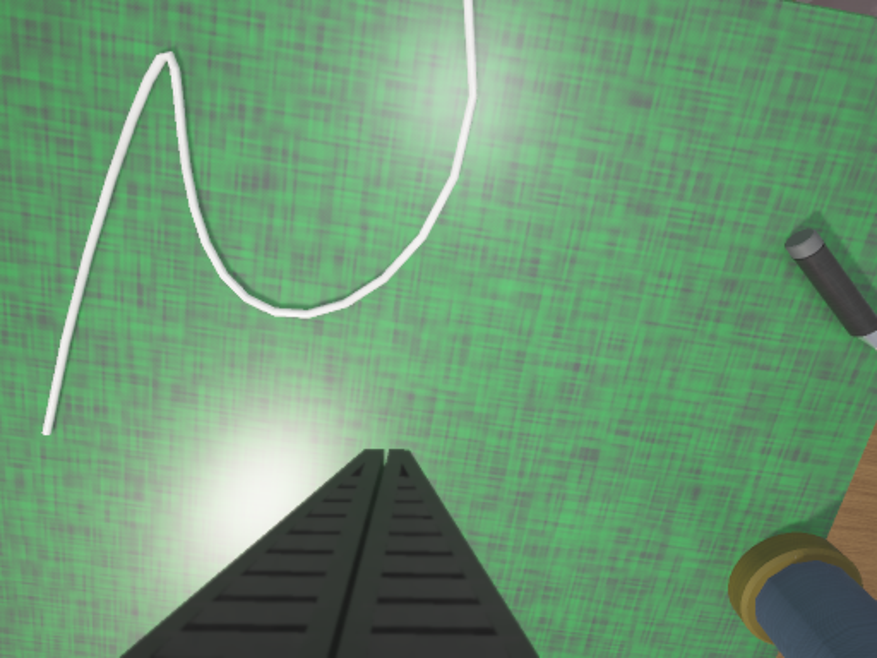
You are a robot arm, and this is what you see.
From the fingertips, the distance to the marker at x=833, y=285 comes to 0.34 meters.
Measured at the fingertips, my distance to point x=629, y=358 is 0.28 meters.
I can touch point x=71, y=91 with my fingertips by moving 0.21 meters to the left, 0.11 meters up and 0.24 meters forward.
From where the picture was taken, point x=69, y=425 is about 0.35 meters away.
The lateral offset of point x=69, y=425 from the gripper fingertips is 0.25 meters to the left.
